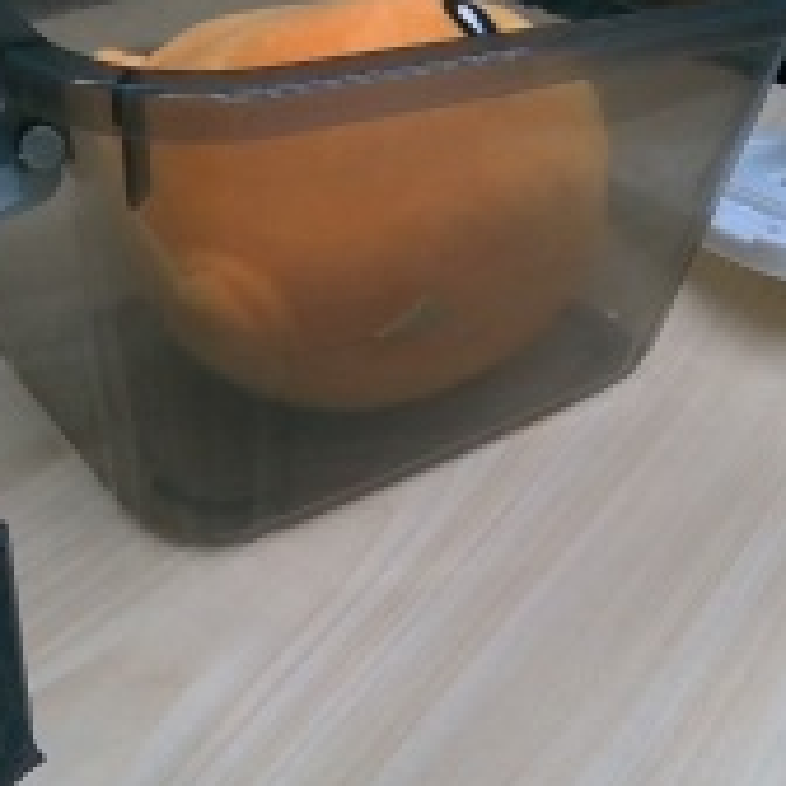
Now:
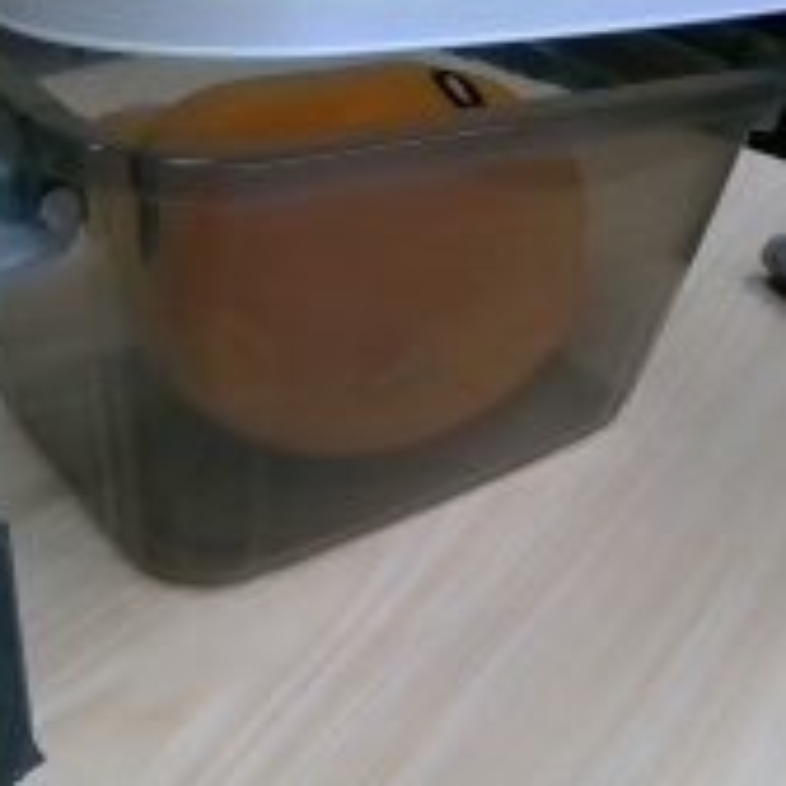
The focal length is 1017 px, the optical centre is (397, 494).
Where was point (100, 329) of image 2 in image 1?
[92, 279]
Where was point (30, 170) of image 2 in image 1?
[10, 109]
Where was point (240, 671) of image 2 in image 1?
[246, 634]
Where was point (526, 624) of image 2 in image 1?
[542, 583]
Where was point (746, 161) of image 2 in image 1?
[776, 94]
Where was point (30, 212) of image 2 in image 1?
[11, 154]
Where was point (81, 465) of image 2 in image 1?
[81, 421]
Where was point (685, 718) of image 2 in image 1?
[708, 680]
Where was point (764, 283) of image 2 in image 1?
out of view
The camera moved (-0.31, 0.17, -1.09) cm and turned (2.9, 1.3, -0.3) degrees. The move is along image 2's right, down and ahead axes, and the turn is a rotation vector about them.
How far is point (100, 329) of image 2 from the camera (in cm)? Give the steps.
In image 1: (92, 279)
Lens distortion: small
Without the rotation = (92, 279) rotated by (-2.9, -1.3, 0.3) degrees = (71, 329)
Parallax in x = 71 − 100 = -29 px
Pixels from centre = 71 − 397 = -326 px
Depth = (focal length × move right − pixels from centre × move ahead) ÷ parallax = (1017 × (-0.31) − (-326) × (-1.09)) ÷ (-29) = (-315.27 − 355.34) ÷ (-29) = -670.61 ÷ (-29) = 23.1 cm
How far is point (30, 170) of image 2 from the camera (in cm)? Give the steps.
In image 1: (10, 109)
Lens distortion: small
Without the rotation = (10, 109) rotated by (-2.9, -1.3, 0.3) degrees = (-8, 162)
Parallax in x = -8 − 30 = -38 px
Pixels from centre = -8 − 397 = -405 px
Depth = (focal length × move right − pixels from centre × move ahead) ÷ parallax = (1017 × (-0.31) − (-405) × (-1.09)) ÷ (-38) = (-315.27 − 441.45) ÷ (-38) = -756.72 ÷ (-38) = 19.9 cm
